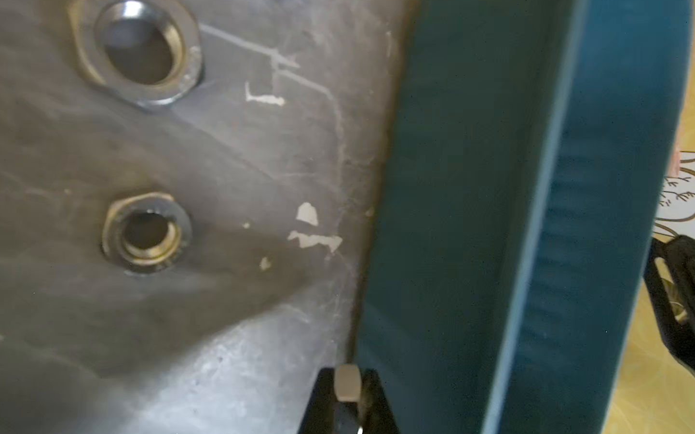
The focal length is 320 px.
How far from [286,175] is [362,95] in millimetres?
42

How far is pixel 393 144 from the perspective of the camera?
0.129m

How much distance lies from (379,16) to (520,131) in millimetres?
71

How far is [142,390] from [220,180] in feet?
0.196

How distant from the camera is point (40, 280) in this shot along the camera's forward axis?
0.240 feet

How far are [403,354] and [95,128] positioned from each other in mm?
106

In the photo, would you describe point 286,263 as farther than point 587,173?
No

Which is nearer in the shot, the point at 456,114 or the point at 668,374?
the point at 456,114

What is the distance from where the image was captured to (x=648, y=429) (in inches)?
22.46

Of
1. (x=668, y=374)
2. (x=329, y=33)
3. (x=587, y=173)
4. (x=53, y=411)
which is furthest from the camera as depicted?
(x=668, y=374)

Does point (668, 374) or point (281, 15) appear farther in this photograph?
point (668, 374)

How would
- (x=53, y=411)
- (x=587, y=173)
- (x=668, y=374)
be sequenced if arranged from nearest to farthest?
(x=53, y=411)
(x=587, y=173)
(x=668, y=374)

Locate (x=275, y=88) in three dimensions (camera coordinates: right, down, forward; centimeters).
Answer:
(-2.2, -3.8, 9.9)

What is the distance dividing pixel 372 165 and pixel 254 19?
0.064 meters

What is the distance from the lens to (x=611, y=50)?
17.6 centimetres

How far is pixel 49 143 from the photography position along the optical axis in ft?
0.227

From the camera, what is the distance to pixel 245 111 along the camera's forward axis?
95 mm

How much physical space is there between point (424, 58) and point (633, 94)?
14.7 centimetres

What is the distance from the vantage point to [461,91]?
3.88 inches

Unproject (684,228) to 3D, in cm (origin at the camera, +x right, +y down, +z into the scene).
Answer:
(53.6, 1.6, 52.4)

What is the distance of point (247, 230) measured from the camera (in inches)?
4.03

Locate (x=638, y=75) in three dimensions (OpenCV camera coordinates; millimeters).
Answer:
(159, -72, 176)

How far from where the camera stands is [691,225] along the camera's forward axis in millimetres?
519
